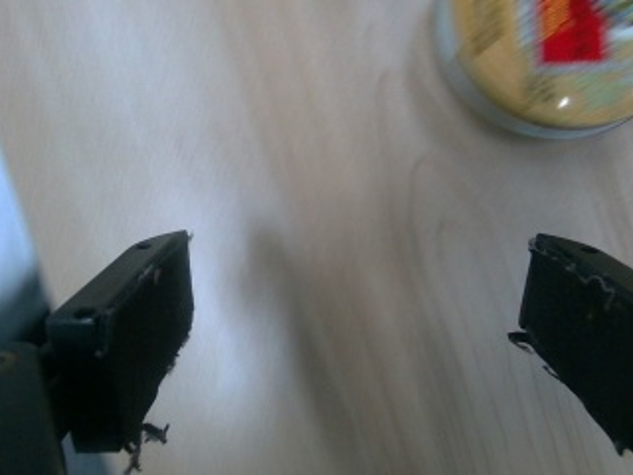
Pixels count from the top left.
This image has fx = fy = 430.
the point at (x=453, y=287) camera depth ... 0.135 meters
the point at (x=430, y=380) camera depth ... 0.134 meters
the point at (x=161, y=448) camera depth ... 0.134 meters
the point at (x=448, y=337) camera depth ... 0.135 meters
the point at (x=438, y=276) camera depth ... 0.135 meters
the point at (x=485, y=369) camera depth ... 0.135 meters
